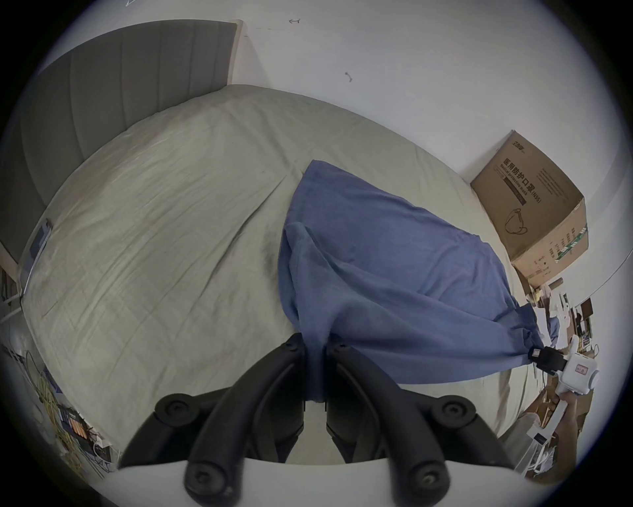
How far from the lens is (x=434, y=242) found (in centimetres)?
31.0

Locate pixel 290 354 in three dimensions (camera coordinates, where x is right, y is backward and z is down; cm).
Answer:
(-1.2, -8.1, 4.8)

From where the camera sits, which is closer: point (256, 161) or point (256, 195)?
point (256, 195)

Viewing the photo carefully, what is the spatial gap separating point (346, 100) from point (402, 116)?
28.8cm

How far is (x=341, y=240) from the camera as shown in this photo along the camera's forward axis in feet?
0.796

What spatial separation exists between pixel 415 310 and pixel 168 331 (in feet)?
0.926

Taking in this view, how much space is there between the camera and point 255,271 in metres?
0.191

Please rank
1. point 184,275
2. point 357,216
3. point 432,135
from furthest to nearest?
point 432,135, point 357,216, point 184,275

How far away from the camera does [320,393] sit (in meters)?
0.083

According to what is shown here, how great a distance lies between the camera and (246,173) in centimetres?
26.6

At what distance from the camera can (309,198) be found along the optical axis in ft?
0.882

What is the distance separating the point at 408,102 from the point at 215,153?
911 millimetres

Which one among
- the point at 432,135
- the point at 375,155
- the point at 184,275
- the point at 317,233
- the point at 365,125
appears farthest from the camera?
the point at 432,135

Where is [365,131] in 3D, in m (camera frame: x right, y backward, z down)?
(0.177, -0.576, -0.448)

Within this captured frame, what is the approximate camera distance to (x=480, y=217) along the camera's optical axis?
0.578 m

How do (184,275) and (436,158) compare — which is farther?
(436,158)

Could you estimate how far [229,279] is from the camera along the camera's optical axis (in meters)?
0.177

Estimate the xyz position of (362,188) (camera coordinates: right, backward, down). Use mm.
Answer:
(82, -318, -117)

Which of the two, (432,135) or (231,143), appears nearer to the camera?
(231,143)

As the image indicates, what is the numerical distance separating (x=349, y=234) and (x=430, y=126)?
3.095ft

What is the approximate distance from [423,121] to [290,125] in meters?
0.749

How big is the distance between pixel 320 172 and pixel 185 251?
25.0 cm

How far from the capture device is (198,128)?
0.311m
